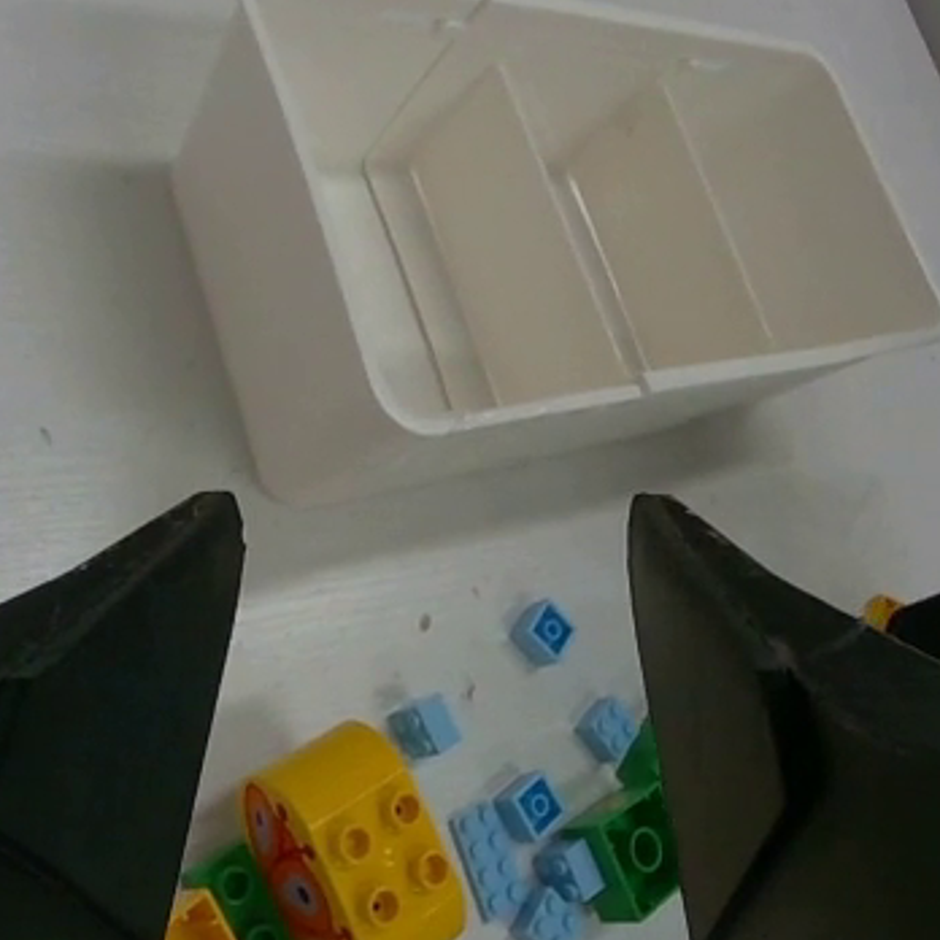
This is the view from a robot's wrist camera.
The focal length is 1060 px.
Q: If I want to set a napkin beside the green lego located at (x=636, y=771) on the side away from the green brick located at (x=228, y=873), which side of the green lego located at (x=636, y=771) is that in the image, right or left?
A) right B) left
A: A
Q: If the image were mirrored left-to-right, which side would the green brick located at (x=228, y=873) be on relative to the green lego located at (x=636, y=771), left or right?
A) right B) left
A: A
